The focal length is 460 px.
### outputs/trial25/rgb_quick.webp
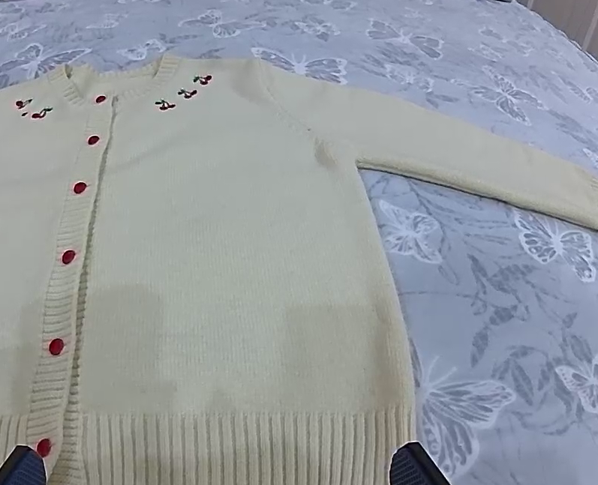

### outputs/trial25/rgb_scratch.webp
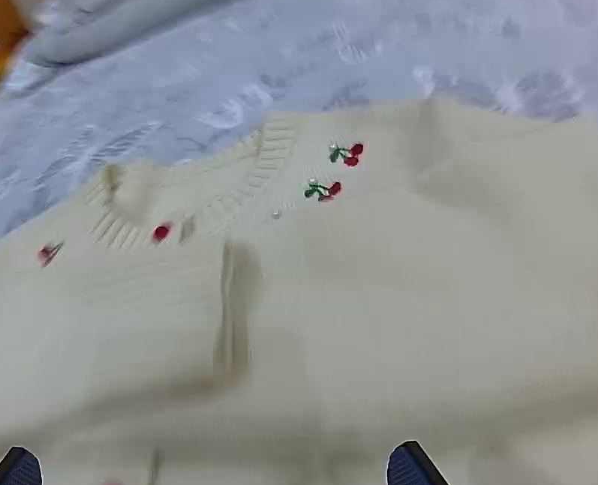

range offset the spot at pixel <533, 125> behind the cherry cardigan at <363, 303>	6 cm
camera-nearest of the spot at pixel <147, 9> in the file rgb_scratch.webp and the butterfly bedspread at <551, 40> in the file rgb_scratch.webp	the butterfly bedspread at <551, 40> in the file rgb_scratch.webp
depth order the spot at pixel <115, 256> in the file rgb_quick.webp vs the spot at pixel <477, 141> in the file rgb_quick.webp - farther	the spot at pixel <477, 141> in the file rgb_quick.webp
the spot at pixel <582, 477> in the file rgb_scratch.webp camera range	13 cm
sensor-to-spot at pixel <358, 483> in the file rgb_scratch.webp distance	16 cm
